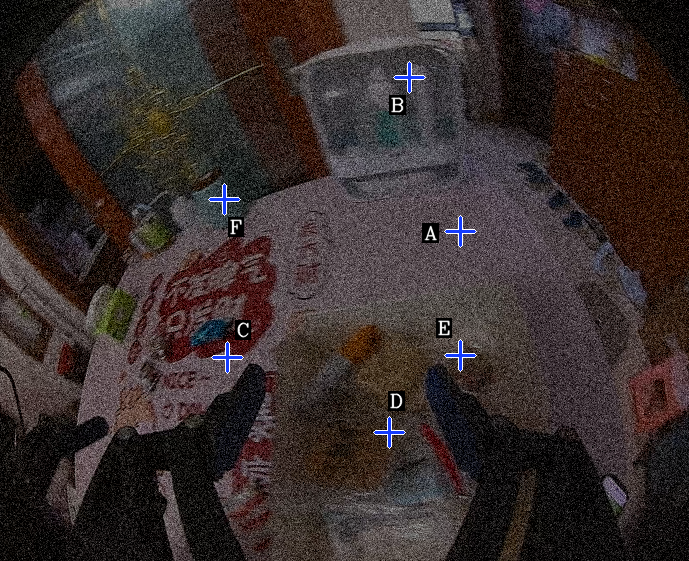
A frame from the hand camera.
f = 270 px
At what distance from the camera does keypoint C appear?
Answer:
0.374 m
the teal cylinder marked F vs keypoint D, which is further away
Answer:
The teal cylinder marked F
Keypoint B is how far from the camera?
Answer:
0.296 m
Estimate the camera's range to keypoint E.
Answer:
0.264 m
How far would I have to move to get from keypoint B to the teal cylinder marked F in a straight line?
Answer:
0.466 m
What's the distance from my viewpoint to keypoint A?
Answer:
0.395 m
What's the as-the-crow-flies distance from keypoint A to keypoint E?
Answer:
0.225 m
